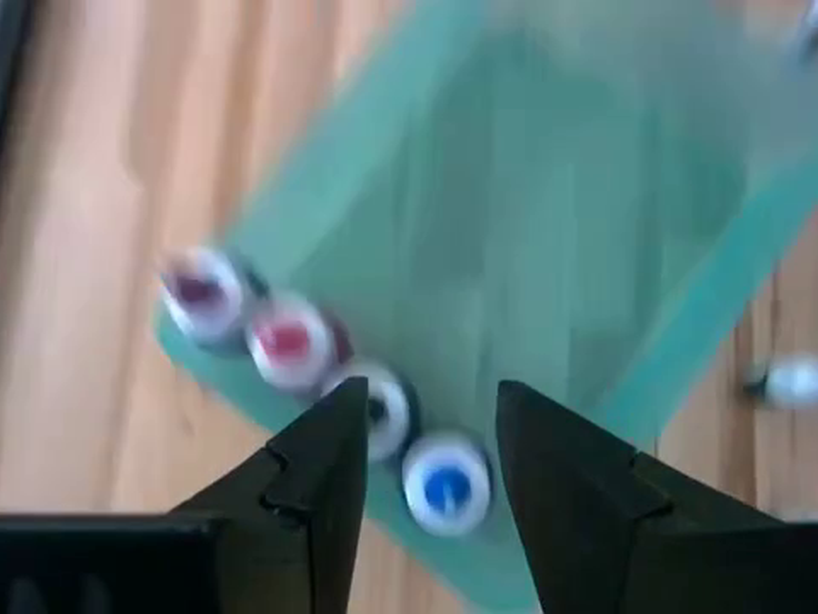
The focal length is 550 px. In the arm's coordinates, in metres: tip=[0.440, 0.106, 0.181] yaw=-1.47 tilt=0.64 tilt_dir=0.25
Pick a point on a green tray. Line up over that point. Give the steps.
Green tray: at (537, 203)
Where the gripper would land: (454, 448)
Gap right in the picture ≈ 0.049 m
Gap up in the picture ≈ 0.125 m
Picture right, in the arm's axes = (cos(yaw), sin(yaw)) = (cos(-1.47), sin(-1.47)) = (0.101, -0.995)
Picture up, in the arm's axes = (-sin(yaw), cos(yaw)) = (0.995, 0.101)
Move = gap right × picture right + gap up × picture up = 0.049 × (0.101, -0.995) + 0.125 × (0.995, 0.101) = (0.129, -0.036) m
New position = tip + move = (0.440, 0.106) + (0.129, -0.036) = (0.569, 0.070) m
Distance to move = √(0.129² + (-0.036)²) = 0.134 m
Lined up before the move (within 0.02 m)? 0.134 ≥ 0.02, so no
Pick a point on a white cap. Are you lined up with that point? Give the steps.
White cap: at (391, 428)
Where the gripper would land: (454, 448)
Gap right in the picture ≈ -0.020 m
Gap up in the picture ≈ 0.003 m
Picture right, in the arm's axes = (cos(yaw), sin(yaw)) = (cos(-1.47), sin(-1.47)) = (0.101, -0.995)
Picture up, in the arm's axes = (-sin(yaw), cos(yaw)) = (0.995, 0.101)
Move = gap right × picture right + gap up × picture up = -0.020 × (0.101, -0.995) + 0.003 × (0.995, 0.101) = (0.001, 0.020) m
New position = tip + move = (0.440, 0.106) + (0.001, 0.020) = (0.441, 0.126) m
Distance to move = √(0.001² + 0.020²) = 0.02002 m
Lined up (within 0.02 m)? 0.02002 ≥ 0.02, so no
